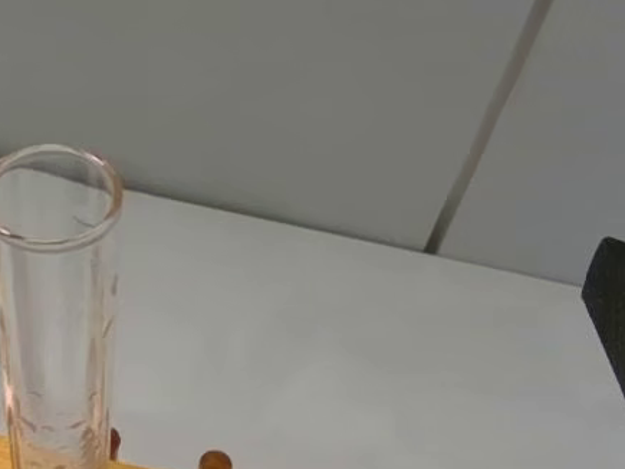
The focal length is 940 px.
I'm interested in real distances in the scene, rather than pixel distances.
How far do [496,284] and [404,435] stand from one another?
93mm

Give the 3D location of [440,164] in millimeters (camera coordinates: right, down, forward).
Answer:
(47, -26, 373)

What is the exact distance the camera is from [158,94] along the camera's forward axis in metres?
0.36

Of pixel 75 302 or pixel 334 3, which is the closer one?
pixel 75 302

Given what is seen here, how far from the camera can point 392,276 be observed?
389 millimetres

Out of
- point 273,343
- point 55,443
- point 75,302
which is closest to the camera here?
point 75,302

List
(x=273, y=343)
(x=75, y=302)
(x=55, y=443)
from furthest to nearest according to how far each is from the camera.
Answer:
(x=273, y=343)
(x=55, y=443)
(x=75, y=302)

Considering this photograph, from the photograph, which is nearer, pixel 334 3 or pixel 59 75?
pixel 334 3

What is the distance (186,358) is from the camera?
0.34m

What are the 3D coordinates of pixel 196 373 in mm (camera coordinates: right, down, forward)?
(-42, 50, 332)

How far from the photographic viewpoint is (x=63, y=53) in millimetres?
352

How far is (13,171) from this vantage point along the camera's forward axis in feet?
0.38

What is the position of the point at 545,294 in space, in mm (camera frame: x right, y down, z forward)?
(92, 25, 400)

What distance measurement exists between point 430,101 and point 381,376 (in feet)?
0.33

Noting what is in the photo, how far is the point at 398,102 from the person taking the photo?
0.35m

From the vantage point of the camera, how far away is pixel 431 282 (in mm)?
392

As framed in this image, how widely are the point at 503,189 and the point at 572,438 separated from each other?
0.317 feet

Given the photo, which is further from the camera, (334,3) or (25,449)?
(334,3)

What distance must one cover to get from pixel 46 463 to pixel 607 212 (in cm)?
28.4

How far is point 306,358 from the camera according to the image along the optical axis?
1.142ft

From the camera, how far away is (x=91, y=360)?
0.433ft

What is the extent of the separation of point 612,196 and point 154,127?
0.578 ft

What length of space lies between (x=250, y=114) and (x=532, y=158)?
10.6 centimetres
